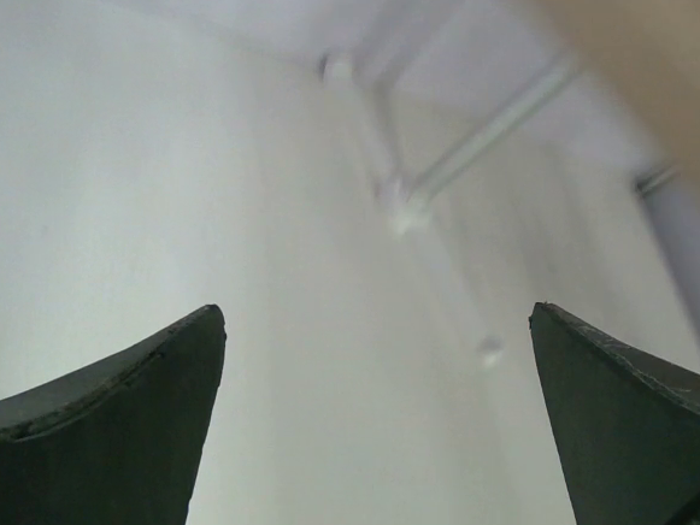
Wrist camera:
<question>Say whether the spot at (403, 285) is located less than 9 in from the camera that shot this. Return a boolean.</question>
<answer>False</answer>
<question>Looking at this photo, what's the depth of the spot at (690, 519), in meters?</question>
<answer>0.071 m.</answer>
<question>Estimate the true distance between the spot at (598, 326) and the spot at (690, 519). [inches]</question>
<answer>25.6 in.</answer>
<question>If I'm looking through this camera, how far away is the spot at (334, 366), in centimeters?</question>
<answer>43.7 cm.</answer>
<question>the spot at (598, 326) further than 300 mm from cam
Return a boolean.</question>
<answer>True</answer>
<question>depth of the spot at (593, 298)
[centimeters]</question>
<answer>68.0 cm.</answer>
